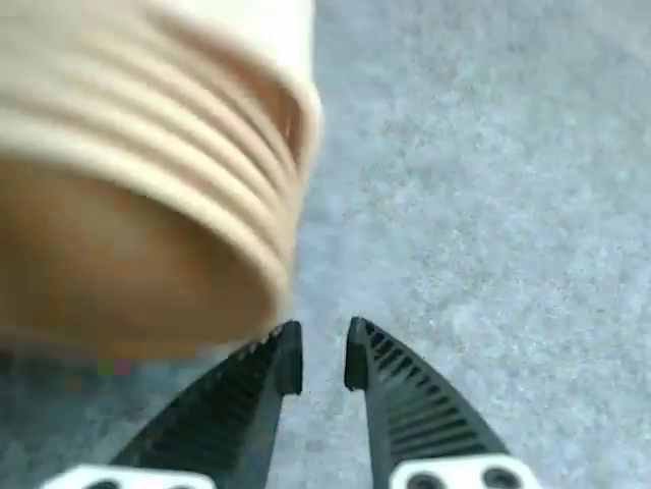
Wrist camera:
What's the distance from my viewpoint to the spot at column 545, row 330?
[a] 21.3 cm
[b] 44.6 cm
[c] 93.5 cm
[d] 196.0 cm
a
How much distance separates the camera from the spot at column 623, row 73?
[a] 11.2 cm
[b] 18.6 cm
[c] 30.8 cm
c
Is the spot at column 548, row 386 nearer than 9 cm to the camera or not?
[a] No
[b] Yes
a
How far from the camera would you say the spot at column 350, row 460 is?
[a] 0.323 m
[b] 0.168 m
b
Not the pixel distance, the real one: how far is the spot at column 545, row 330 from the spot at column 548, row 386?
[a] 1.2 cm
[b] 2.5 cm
b
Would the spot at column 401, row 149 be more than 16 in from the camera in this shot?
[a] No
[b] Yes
a
